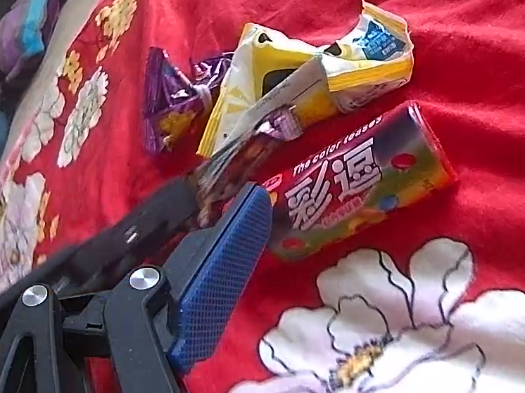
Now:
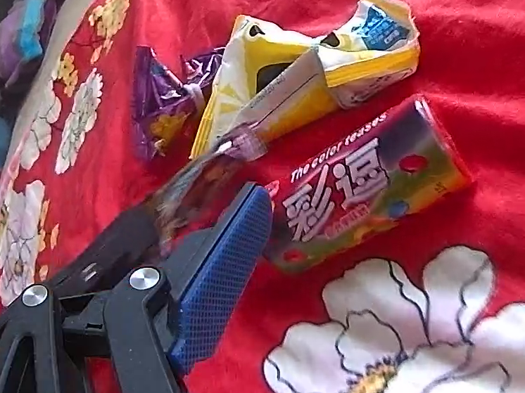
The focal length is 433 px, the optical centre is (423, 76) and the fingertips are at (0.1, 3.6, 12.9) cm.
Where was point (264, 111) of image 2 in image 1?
[269, 112]
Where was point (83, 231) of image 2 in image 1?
[85, 222]
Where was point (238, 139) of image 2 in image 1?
[245, 137]
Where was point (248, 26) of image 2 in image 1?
[256, 33]
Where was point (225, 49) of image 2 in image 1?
[234, 54]
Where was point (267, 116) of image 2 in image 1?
[272, 117]
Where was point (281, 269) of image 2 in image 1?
[280, 257]
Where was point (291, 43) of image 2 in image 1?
[297, 51]
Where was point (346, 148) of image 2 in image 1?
[344, 146]
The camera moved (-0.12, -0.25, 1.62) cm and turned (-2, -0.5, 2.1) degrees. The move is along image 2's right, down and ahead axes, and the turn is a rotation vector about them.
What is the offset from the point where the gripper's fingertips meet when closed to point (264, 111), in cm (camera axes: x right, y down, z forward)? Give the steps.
In image 1: (269, 112)
Lens distortion: small
Corrected for the turn = (269, 112) rotated by (2, 0.5, -2.1) degrees = (275, 102)
Shift in x = 275 - 264 = 11 px
Pixels from centre = 275 - 423 = -148 px
Depth = (focal length * move right - pixels from centre * move ahead) / shift = (433 * (-0.12) - (-148) * 1.62) / 11 = (-51.96 - (-239.76)) / 11 = 187.8 / 11 = 17.1 cm
Right of the camera ~ -6.6 cm
Down from the camera ~ 1.5 cm
From the fingertips = (right, down, depth) - fingertips = (-6.6, 1.5, 17.1) - (0.1, 3.6, 12.9) = (-6.7, -2.1, 4.2) cm
Between the fingers? no
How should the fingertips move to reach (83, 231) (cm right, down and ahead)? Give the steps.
In image 1: (85, 222)
Lens distortion: too large to triangulate
Depth ~ 21.1 cm
Right of the camera ~ -23.1 cm
Down from the camera ~ 10.6 cm
From the fingertips = (right, down, depth) - fingertips = (-23.1, 10.6, 21.1) - (0.1, 3.6, 12.9) = (-23.2, 7.0, 8.2) cm
Between the fingers? no
